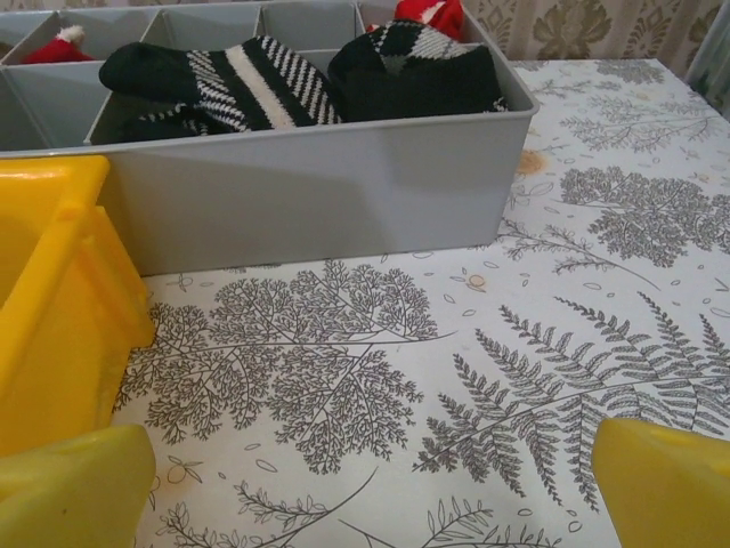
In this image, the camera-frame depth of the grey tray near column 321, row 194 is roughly 200 mm.
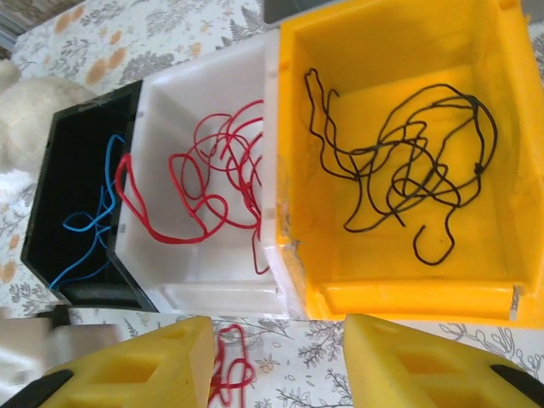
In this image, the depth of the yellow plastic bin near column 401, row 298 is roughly 171 mm.
